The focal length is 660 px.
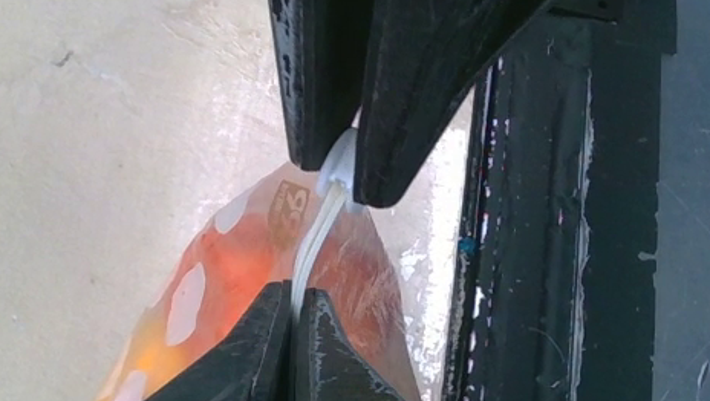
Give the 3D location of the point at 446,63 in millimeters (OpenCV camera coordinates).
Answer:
(14, -21, 101)

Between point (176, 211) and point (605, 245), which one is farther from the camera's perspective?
point (605, 245)

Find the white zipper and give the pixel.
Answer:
(329, 204)

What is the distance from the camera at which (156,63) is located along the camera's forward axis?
401mm

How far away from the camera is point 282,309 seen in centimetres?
12.4

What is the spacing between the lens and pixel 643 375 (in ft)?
1.29

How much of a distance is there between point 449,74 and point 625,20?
1.331 ft

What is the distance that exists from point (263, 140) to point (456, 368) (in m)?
0.18

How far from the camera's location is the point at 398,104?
10.3 centimetres

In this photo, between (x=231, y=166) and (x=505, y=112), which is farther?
(x=505, y=112)

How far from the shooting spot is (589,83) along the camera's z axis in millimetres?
439

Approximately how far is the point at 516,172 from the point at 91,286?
0.860 ft

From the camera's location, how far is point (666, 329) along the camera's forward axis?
1.328 feet

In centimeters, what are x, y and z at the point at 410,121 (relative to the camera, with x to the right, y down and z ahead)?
(0.9, -1.3, 10.7)

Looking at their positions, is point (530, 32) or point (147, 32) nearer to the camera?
point (147, 32)

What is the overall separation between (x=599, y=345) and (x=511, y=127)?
14.2cm

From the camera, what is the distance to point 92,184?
0.38 metres

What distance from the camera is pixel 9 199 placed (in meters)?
0.36
